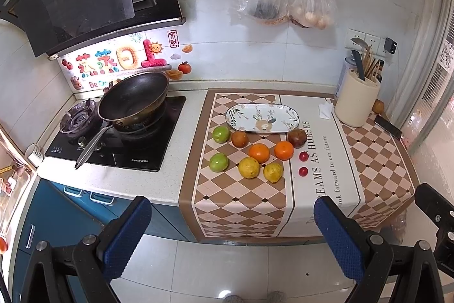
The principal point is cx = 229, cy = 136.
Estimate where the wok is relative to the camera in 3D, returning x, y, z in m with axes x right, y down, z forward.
(-0.417, -0.184, 0.778)
